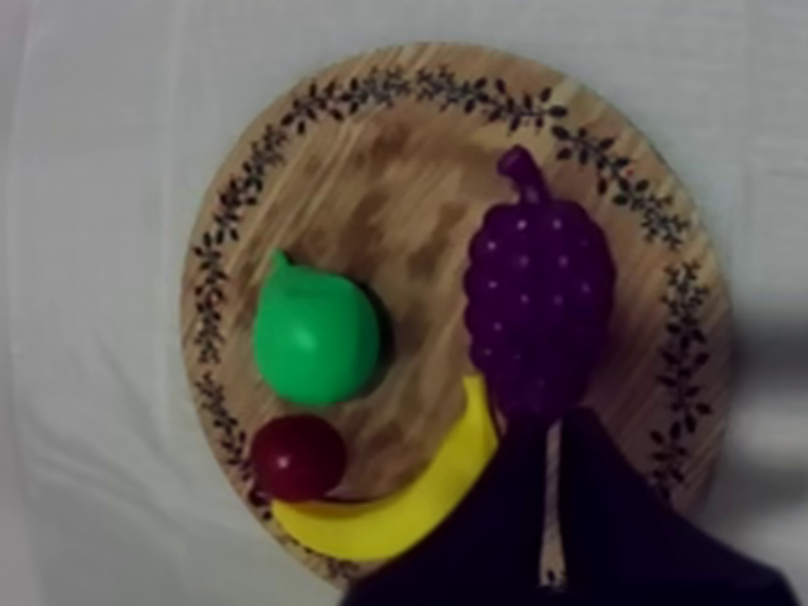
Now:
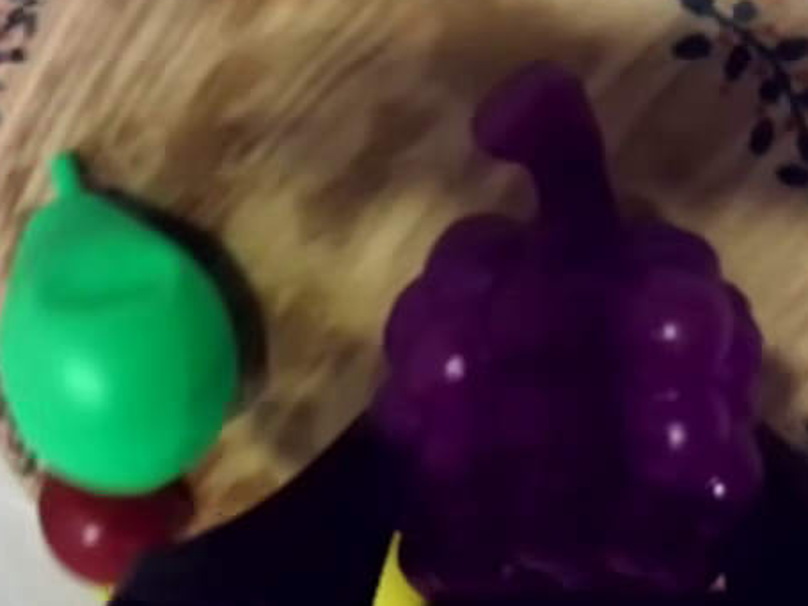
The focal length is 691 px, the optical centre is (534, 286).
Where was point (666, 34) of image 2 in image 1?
[552, 151]
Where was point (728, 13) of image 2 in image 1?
[576, 135]
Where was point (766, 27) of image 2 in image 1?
[592, 137]
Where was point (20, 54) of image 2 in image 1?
[253, 200]
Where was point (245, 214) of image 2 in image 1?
[382, 270]
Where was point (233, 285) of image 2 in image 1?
[375, 308]
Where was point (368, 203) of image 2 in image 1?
[440, 254]
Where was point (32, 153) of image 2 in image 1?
[259, 253]
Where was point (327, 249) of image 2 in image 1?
[423, 280]
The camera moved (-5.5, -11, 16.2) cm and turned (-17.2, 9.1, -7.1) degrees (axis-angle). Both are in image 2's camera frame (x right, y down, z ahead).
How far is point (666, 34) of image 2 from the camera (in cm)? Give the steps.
Match in image 1: (552, 151)
Lens distortion: too large to triangulate
Estimated depth: about 13.5 cm
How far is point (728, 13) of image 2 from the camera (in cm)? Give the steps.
Match in image 1: (576, 135)
Lens distortion: too large to triangulate
Estimated depth: about 13.0 cm
